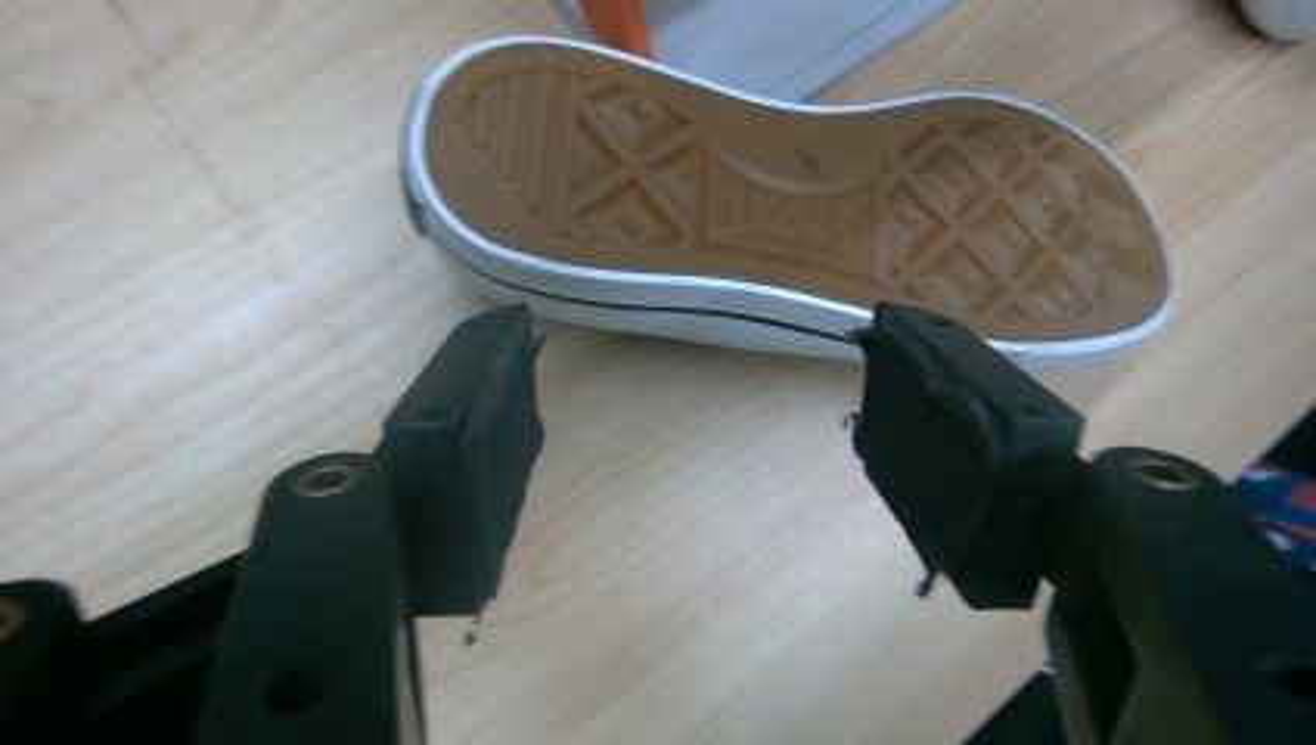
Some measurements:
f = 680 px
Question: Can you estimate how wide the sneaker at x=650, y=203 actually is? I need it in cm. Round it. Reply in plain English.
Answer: The real width of the sneaker at x=650, y=203 is roughly 7 cm.

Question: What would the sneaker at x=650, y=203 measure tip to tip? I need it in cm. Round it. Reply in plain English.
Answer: From one end to the other, the sneaker at x=650, y=203 is roughly 22 cm.

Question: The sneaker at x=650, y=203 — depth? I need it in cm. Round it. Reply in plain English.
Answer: The z-distance from the camera to the sneaker at x=650, y=203 is 17 cm.

